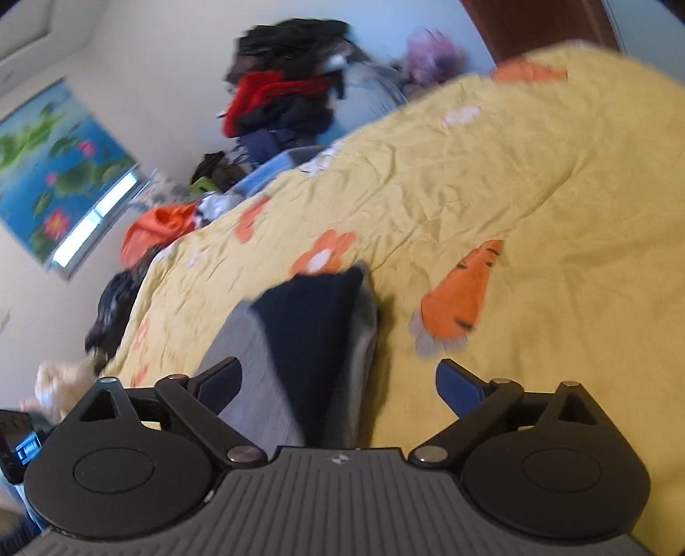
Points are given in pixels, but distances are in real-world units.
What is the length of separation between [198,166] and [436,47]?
2.304m

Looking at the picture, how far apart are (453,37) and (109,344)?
251.8 centimetres

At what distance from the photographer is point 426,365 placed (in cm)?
19.9

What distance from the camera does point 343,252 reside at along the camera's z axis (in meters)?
0.349

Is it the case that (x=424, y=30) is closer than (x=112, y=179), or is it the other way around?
(x=424, y=30)

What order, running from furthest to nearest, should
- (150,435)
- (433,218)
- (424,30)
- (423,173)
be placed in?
(424,30) > (423,173) > (433,218) > (150,435)

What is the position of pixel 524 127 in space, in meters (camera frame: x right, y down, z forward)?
(0.215, -0.188, 0.291)

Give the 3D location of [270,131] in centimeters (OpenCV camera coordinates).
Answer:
(-37.8, -85.4, 155.9)

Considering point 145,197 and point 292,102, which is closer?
point 292,102

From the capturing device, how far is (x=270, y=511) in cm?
4.3

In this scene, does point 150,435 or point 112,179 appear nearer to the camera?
point 150,435

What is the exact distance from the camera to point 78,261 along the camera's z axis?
177.4cm

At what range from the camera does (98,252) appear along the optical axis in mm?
1901

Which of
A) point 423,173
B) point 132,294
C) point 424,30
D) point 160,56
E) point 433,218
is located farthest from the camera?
point 160,56

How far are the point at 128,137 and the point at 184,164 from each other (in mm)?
634

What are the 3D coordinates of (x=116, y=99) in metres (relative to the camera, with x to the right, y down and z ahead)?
(-2.068, -1.748, 2.002)

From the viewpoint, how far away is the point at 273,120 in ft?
5.002

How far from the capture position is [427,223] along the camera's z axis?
0.955ft

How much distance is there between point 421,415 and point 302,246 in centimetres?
30.0

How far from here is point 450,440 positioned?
0.062 metres

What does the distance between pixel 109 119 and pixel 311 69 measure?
1946 mm

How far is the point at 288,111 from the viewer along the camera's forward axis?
58.65 inches

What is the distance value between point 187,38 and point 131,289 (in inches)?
87.55
